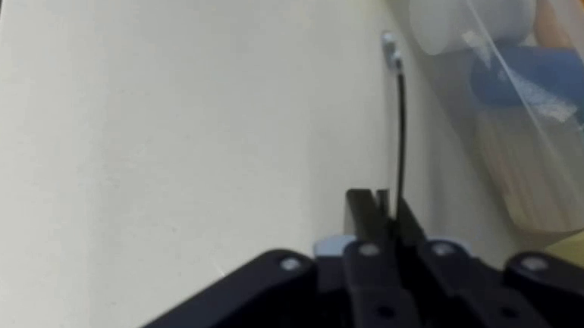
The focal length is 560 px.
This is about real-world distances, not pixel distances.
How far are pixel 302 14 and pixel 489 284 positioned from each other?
21.3cm

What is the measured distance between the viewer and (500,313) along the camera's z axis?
0.322ft

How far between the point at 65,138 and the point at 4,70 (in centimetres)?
4.2

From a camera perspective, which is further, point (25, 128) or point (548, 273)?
point (25, 128)

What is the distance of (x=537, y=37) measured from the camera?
0.715ft

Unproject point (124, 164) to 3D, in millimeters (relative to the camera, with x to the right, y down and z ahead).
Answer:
(-75, 0, 247)

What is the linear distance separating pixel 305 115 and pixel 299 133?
0.42 inches

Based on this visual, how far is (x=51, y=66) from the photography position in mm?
250

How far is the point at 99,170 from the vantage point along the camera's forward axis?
24.3cm

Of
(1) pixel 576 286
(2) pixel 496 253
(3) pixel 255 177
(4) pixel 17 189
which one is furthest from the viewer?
(2) pixel 496 253

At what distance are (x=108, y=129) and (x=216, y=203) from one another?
59 millimetres

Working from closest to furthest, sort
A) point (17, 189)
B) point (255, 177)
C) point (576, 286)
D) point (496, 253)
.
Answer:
1. point (576, 286)
2. point (17, 189)
3. point (255, 177)
4. point (496, 253)

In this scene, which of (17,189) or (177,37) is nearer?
(17,189)

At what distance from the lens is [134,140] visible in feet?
0.824

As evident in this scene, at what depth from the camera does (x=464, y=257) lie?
128 mm

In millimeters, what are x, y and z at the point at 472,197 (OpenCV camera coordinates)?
(92, 17, 289)

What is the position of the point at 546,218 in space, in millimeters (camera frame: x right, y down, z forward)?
(118, 25, 263)

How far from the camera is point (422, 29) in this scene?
0.954 feet

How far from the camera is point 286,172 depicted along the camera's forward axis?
0.874 ft

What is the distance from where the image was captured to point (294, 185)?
0.265 meters

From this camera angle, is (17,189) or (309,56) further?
(309,56)

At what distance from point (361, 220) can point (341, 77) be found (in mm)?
156
